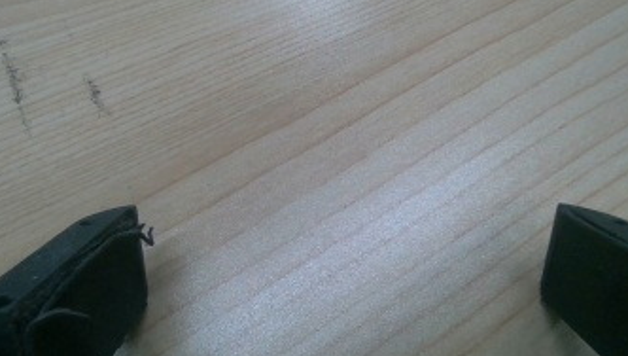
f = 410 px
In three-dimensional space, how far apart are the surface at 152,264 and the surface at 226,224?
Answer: 20 mm
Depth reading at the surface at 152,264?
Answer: 98 mm
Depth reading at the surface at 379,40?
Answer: 137 mm
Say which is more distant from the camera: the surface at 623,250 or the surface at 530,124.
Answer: the surface at 530,124
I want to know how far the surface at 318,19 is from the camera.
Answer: 140 mm
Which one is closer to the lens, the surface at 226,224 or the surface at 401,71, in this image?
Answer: the surface at 226,224
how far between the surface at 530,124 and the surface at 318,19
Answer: 74 mm
